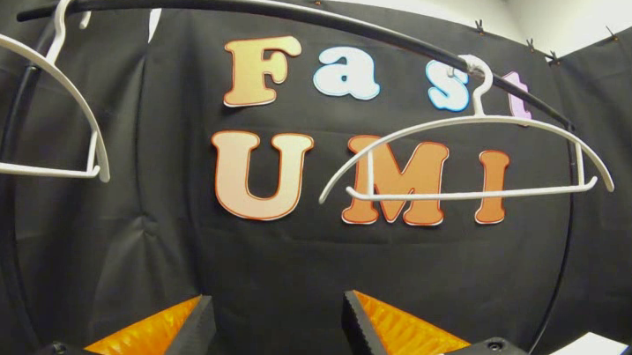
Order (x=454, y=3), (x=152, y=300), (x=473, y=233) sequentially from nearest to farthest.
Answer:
1. (x=152, y=300)
2. (x=473, y=233)
3. (x=454, y=3)

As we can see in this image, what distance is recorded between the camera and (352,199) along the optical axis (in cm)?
87.7

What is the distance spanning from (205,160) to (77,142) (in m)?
0.444

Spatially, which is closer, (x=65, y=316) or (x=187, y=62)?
(x=65, y=316)

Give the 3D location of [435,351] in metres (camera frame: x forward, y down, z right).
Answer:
(0.075, 0.069, 0.045)

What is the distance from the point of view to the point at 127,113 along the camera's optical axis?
30.38 inches

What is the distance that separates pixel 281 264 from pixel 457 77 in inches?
39.95

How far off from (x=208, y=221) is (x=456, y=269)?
875 millimetres

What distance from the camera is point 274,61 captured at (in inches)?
36.89

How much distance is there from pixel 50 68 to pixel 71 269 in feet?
2.244

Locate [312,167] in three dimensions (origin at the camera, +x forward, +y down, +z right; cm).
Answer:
(89.1, -3.5, -1.0)

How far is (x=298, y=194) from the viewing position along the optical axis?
0.875m

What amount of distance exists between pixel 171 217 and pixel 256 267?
0.353m

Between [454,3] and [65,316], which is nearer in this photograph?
[65,316]

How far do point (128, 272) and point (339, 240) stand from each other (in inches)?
27.53

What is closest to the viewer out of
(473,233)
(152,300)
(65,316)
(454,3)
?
(65,316)

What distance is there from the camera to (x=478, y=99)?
0.948 ft

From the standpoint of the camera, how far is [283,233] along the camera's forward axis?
0.869 meters

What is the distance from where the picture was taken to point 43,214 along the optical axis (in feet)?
1.388

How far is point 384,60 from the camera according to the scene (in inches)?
37.57

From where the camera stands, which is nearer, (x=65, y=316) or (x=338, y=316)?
(x=65, y=316)

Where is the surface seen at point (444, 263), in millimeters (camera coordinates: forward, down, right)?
(856, 332, 449)

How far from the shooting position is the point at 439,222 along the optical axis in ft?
2.860
